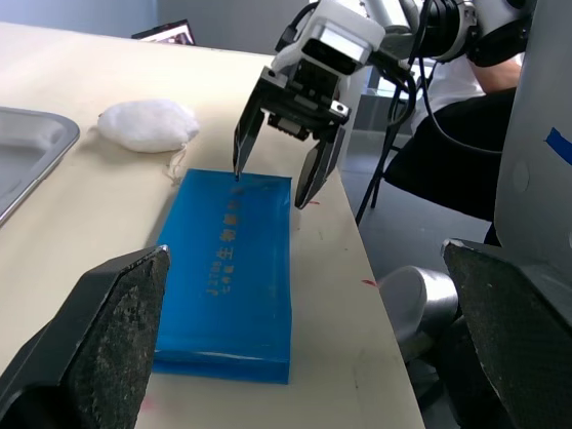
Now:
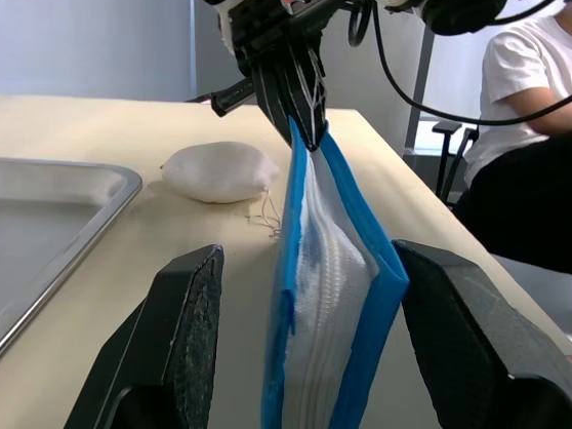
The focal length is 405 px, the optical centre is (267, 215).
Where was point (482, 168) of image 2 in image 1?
[425, 118]
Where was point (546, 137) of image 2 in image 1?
[484, 94]
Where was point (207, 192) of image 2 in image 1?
[136, 143]
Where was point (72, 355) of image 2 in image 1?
[16, 270]
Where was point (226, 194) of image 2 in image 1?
[152, 146]
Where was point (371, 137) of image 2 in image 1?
hidden
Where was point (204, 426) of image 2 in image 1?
on the gripper
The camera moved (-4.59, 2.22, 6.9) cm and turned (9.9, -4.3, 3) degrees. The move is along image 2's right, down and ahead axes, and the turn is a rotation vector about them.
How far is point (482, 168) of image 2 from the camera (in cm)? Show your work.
In image 1: (425, 118)
Lens distortion: small
Without the rotation = (425, 118) rotated by (-9.9, 4.3, -3) degrees = (453, 179)
Parallax in x = 453 - 482 = -29 px
Pixels from centre = 453 - 267 = 186 px
Depth = (focal length × move right - pixels from centre × move ahead) / parallax = (405 × (-4.59) - 186 × 6.9) / (-29) = (-1858.95 - 1283.4) / (-29) = -3142.35 / (-29) = 108.4 cm
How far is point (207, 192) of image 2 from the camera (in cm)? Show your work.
In image 1: (136, 143)
Lens distortion: small
Without the rotation = (136, 143) rotated by (-9.9, 4.3, -3) degrees = (169, 220)
Parallax in x = 169 - 207 = -38 px
Pixels from centre = 169 - 267 = -98 px
Depth = (focal length × move right - pixels from centre × move ahead) / parallax = (405 × (-4.59) - (-98) × 6.9) / (-38) = (-1858.95 - (-676.2)) / (-38) = -1182.75 / (-38) = 31.1 cm
